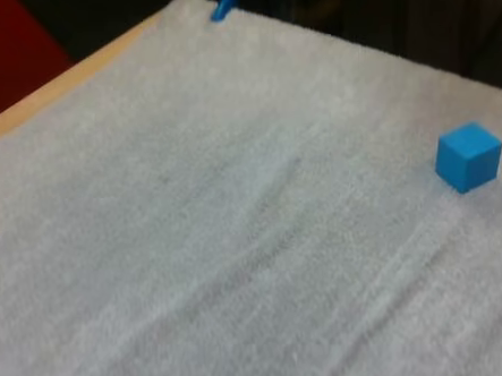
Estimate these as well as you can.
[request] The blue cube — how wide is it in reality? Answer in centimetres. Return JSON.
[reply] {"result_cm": 5}
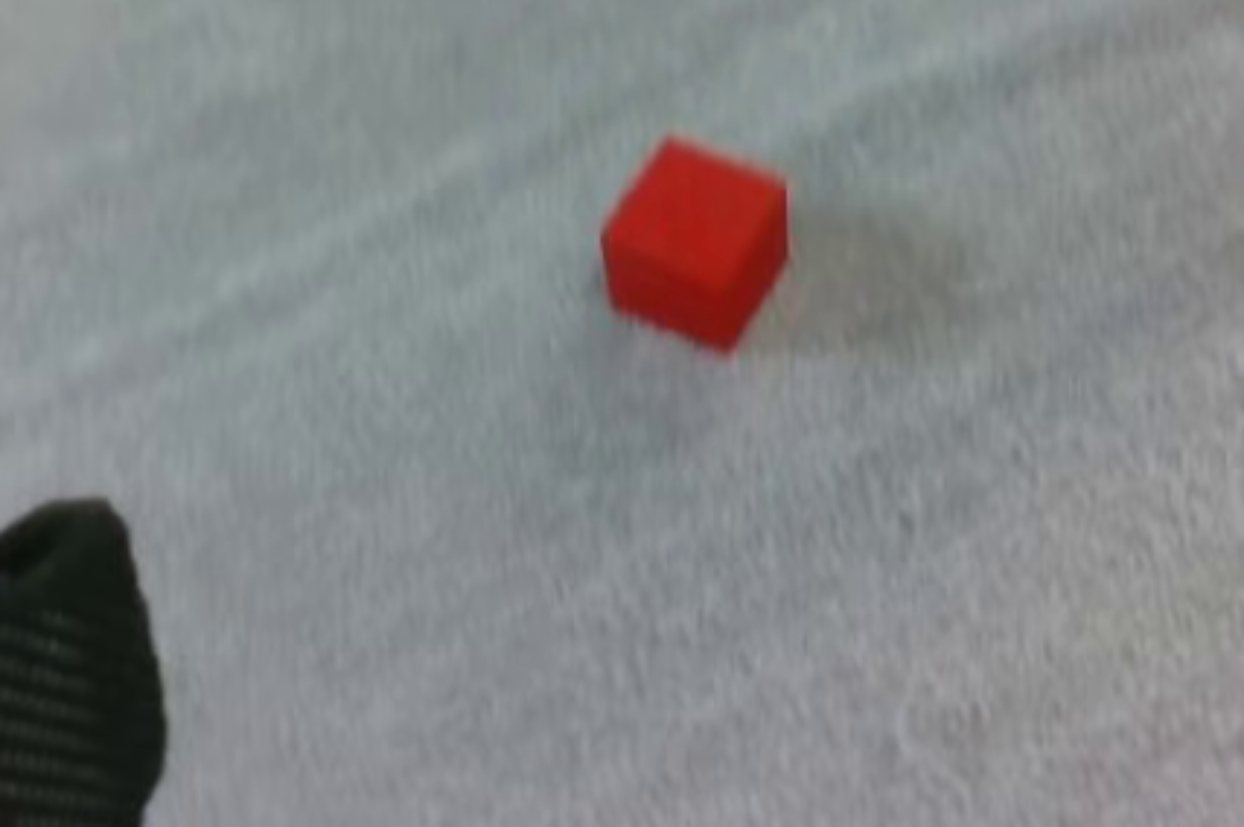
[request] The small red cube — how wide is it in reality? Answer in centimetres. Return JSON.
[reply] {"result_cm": 5}
